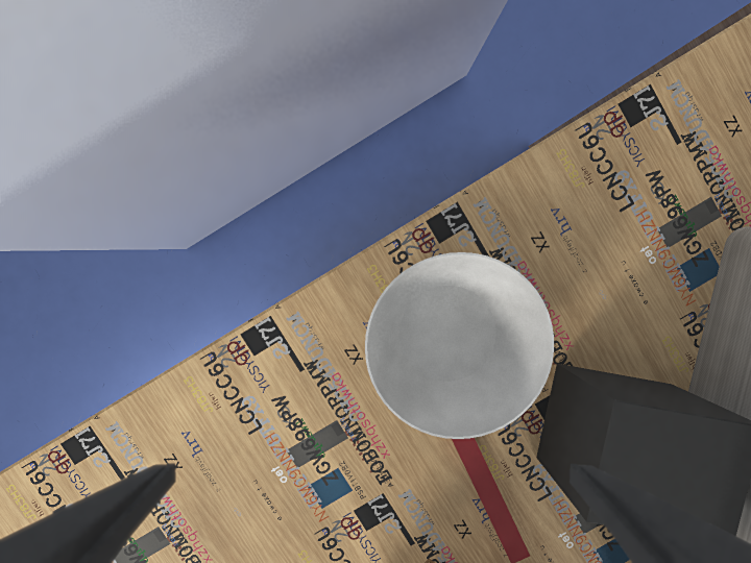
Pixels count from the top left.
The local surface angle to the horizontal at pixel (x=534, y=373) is 71°.
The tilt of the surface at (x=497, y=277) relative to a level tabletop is 62°.
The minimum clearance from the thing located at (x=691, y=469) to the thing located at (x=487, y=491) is 35 mm.
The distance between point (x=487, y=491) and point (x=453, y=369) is 94 mm.
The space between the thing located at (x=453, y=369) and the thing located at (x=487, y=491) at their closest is 22 mm.
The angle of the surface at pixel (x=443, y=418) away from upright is 25°.
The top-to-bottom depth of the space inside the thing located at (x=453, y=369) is 43 mm.
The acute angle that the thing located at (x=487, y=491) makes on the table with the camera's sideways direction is 64°.
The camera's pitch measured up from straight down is 4°.
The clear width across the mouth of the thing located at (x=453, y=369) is 113 mm.
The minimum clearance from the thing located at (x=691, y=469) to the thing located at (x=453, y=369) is 25 mm.
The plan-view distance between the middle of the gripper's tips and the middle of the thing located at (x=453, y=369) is 54 mm.
